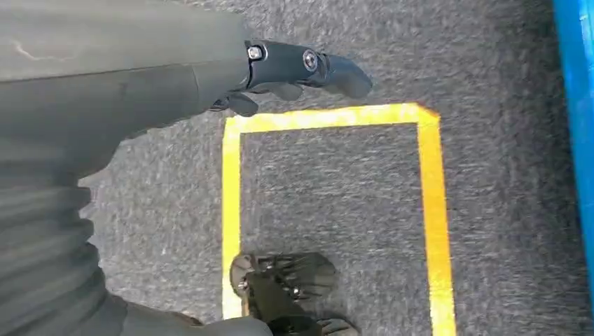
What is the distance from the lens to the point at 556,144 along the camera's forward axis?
1.028 feet

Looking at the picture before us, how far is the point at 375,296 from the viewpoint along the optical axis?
0.36 m

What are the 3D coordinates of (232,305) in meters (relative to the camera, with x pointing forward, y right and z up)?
(0.399, -0.093, -0.182)

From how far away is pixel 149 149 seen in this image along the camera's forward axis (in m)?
0.44

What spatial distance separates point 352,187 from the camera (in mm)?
365

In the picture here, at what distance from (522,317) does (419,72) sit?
11.52 inches

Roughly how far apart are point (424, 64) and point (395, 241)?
0.21 metres

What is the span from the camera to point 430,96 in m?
0.34

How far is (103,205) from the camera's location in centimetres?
45.6

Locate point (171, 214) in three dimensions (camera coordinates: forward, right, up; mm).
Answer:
(426, -186, -64)

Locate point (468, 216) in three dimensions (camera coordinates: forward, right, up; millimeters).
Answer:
(334, 186, -53)

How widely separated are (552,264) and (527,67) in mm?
212

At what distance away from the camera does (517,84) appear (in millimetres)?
323

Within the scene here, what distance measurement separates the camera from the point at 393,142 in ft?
1.16

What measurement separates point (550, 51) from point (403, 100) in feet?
0.51

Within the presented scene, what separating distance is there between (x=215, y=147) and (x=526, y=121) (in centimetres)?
37.2

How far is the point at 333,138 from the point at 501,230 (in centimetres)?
21.3

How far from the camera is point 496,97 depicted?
328mm
